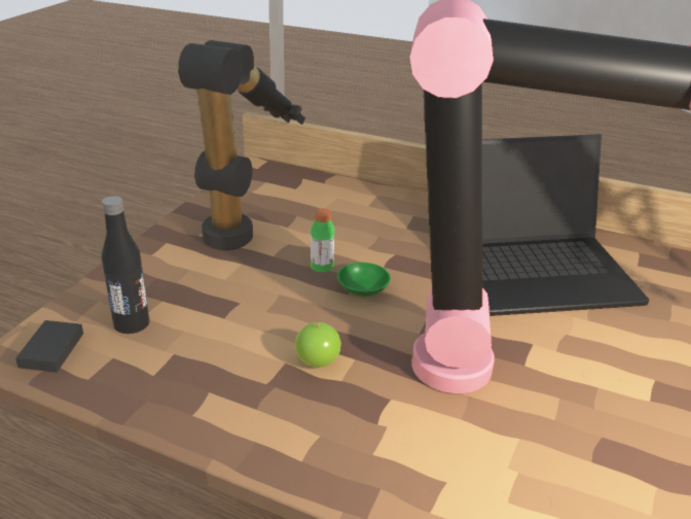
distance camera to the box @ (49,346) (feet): 3.6
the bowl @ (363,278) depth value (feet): 4.3
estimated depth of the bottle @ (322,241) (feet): 4.3
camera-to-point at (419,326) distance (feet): 4.0
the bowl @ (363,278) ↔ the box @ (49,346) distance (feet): 1.8
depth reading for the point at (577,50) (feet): 2.8
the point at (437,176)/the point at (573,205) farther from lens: point at (573,205)
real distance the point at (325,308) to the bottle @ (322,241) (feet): 0.4
